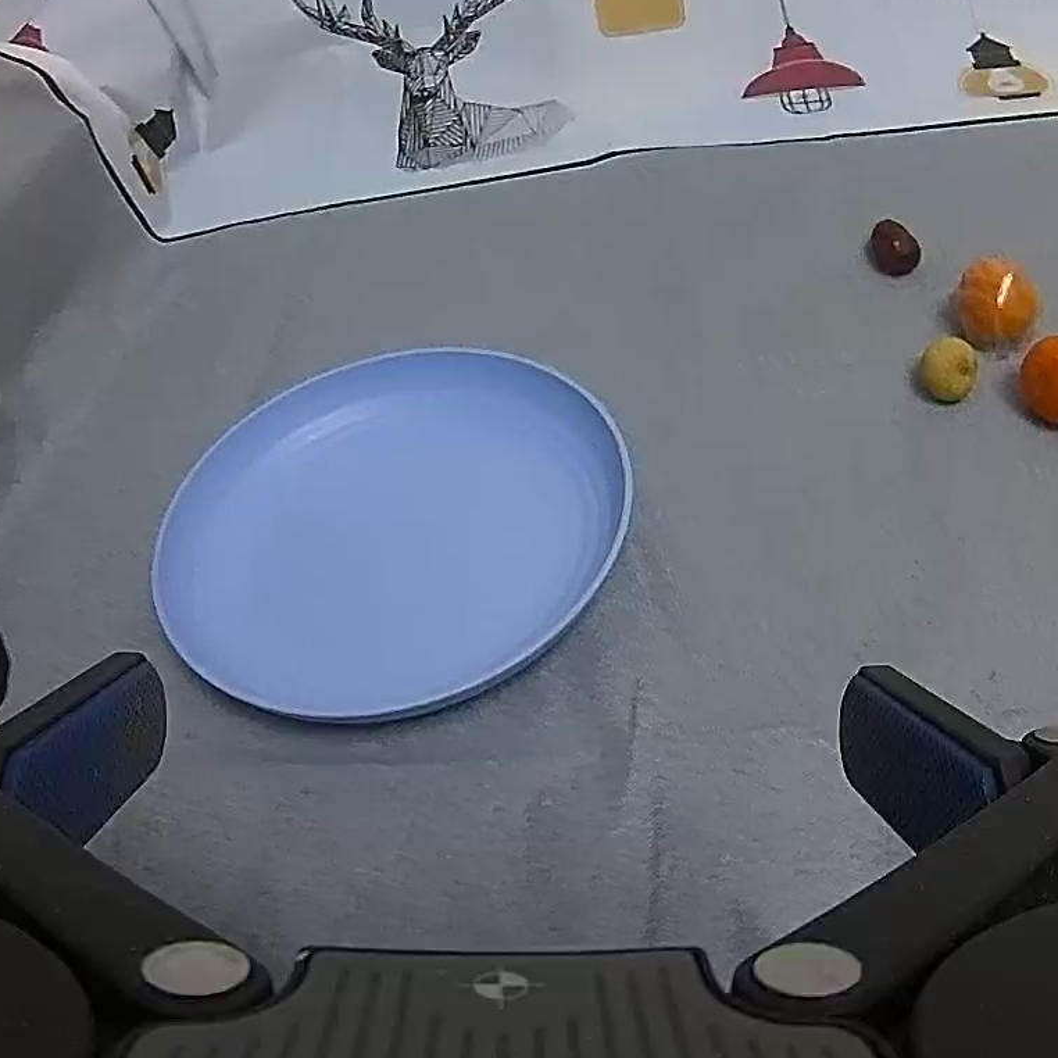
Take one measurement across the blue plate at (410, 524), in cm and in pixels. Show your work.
Actual span ≈ 19.5 cm
Opposite edges: (158, 609), (629, 464)
Span in pixels = √((629 - 158)² + (609 - 464)²) = 493 px
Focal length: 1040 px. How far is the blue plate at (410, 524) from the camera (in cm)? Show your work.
Depth = focal length × actual span / span in pixels = 1040 × 19.5 / 493 = 41.1 cm
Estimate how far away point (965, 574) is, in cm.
34.9
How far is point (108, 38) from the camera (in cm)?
64.9
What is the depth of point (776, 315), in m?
0.482
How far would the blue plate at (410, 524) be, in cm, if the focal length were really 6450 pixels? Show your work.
Depth = focal length × actual span / span in pixels = 6450 × 19.5 / 493 = 255.1 cm
